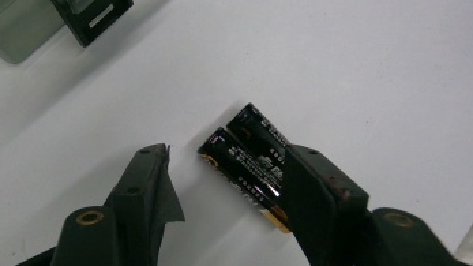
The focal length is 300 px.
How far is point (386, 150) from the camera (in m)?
0.137
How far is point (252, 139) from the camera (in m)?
0.115
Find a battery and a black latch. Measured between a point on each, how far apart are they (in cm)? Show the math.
Battery: at (221, 150), depth ≈ 11.3 cm
Black latch: at (90, 8), depth ≈ 10.2 cm
Difference across the image ≈ 6.8 cm
Depth difference = 11.3 - 10.2 = 1.1 cm
Straight-line distance = √(difference across the image² + depth difference²) = √(6.8² + 1.1²) = 6.9 cm
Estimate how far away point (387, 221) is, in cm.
6.6
